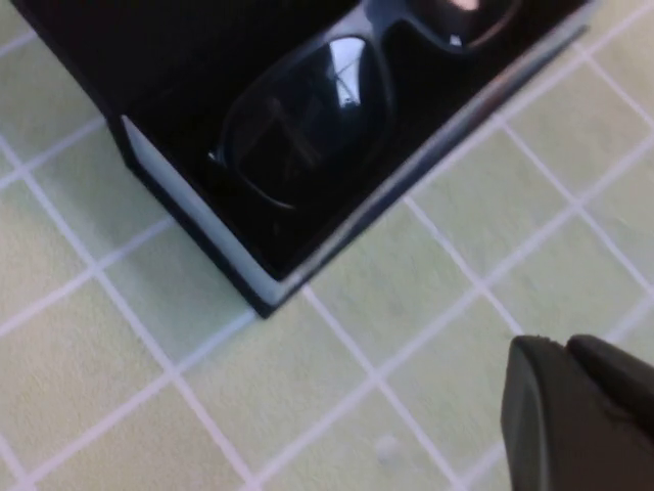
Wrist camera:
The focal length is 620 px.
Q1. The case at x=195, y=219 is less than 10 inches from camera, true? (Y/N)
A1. Y

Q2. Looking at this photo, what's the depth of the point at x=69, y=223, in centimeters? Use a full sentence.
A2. The z-distance from the camera to the point at x=69, y=223 is 19.3 centimeters.

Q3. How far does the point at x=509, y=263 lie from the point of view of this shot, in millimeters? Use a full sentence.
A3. The camera is separated from the point at x=509, y=263 by 203 millimeters.

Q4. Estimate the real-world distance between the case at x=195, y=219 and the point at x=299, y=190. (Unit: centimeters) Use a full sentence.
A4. The estimated distance from the point at x=299, y=190 to the case at x=195, y=219 is 3.3 centimeters.

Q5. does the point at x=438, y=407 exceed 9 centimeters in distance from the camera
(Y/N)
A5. Y

